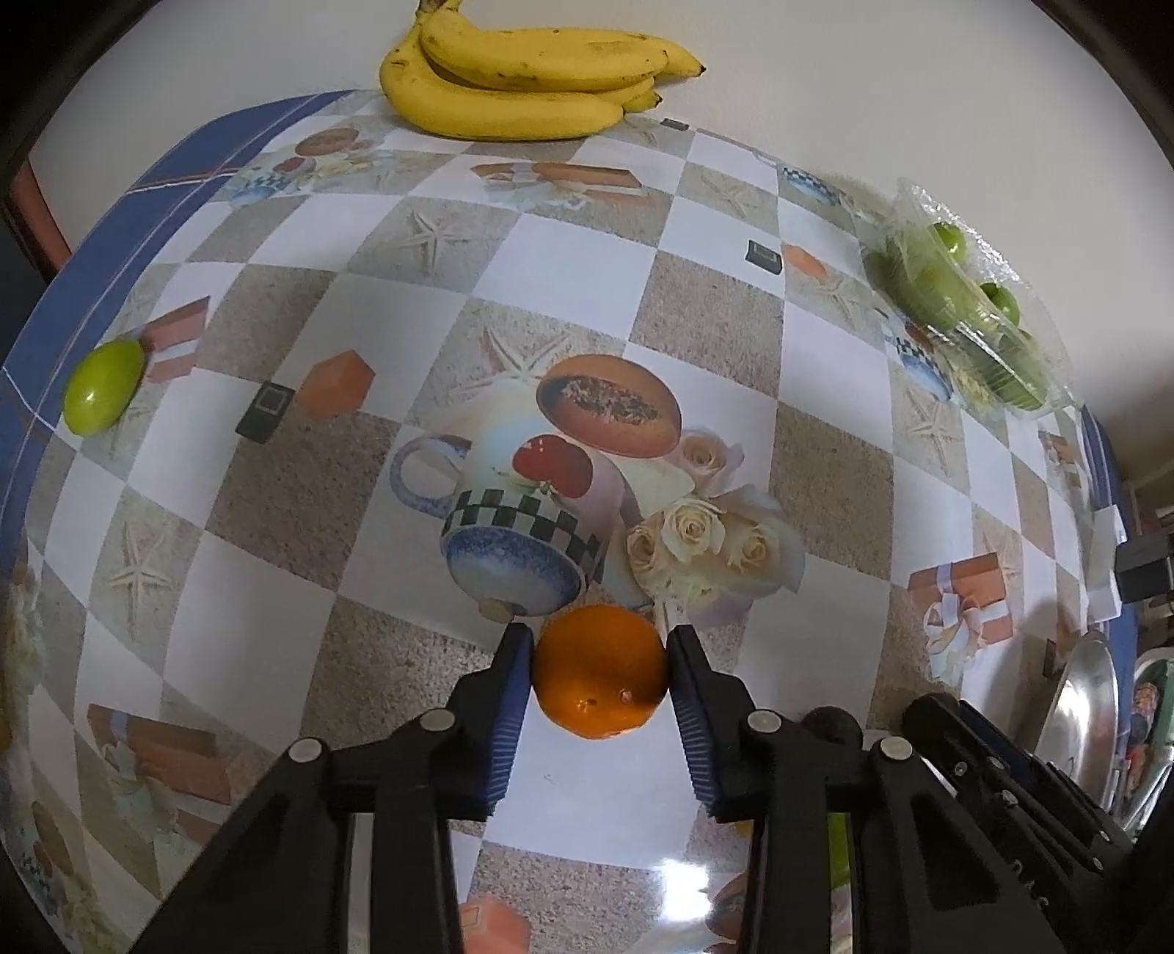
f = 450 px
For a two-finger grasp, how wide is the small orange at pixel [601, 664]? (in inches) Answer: 1.4
